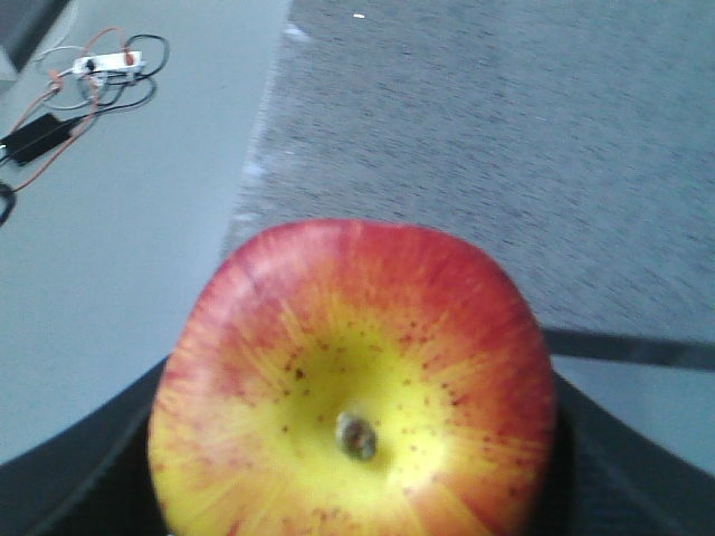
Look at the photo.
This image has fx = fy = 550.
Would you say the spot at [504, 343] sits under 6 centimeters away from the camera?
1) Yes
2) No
2)

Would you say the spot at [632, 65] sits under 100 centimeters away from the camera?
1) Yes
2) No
1)

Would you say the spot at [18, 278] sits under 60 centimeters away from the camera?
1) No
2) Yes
1)

